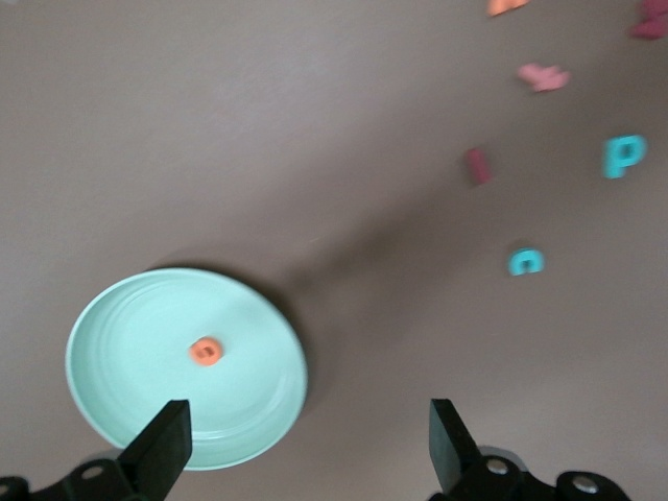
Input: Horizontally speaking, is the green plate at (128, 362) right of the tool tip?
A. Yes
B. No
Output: B.
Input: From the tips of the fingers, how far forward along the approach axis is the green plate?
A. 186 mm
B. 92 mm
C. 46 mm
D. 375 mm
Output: A.
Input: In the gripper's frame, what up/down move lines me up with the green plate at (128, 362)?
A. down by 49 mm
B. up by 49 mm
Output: A.
